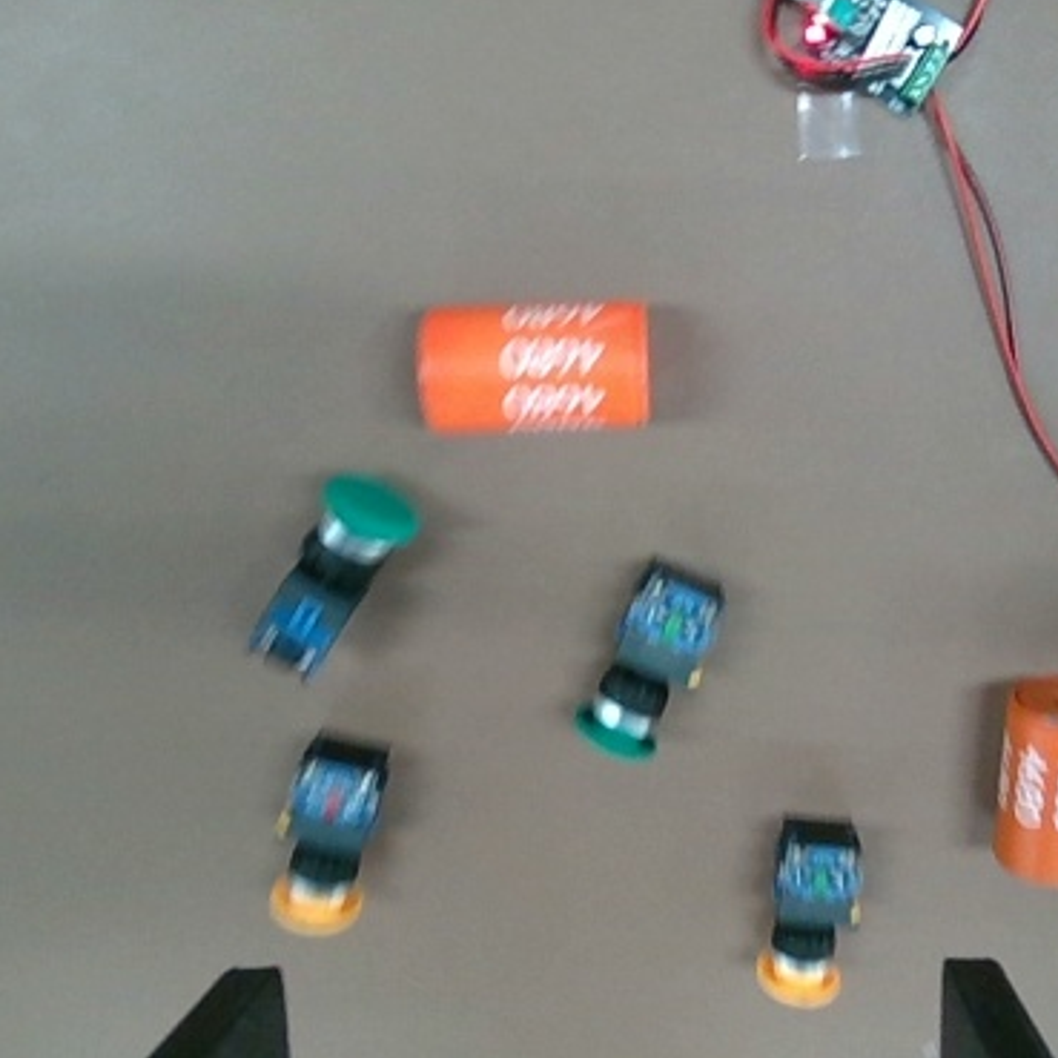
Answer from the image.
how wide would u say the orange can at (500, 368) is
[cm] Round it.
It measures about 5 cm.
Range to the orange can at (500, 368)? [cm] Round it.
40 cm, roughly.
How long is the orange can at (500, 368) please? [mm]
82 mm.
